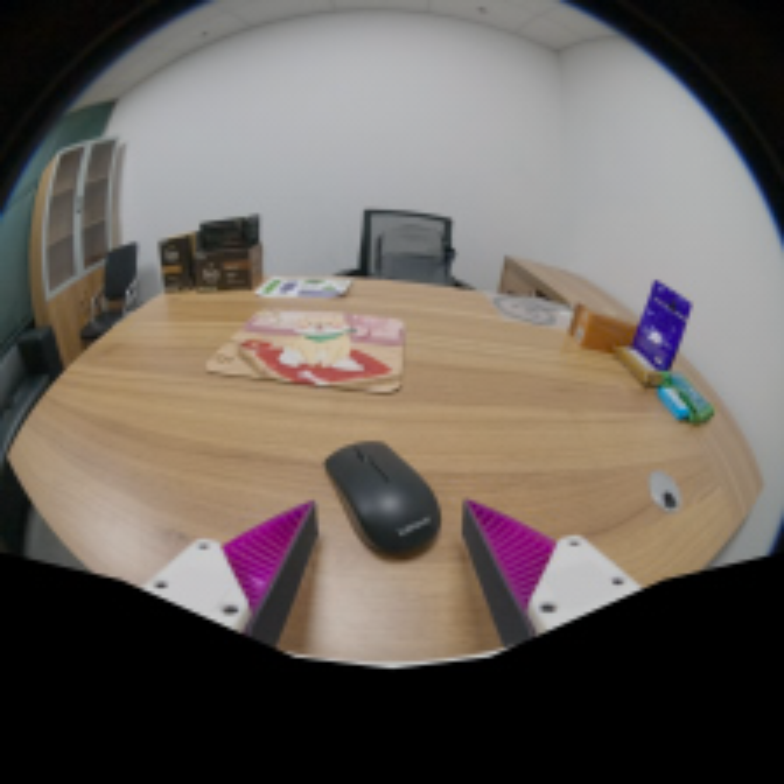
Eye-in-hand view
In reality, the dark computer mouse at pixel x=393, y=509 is 5.8 cm wide.
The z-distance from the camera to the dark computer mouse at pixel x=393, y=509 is 19.7 cm.
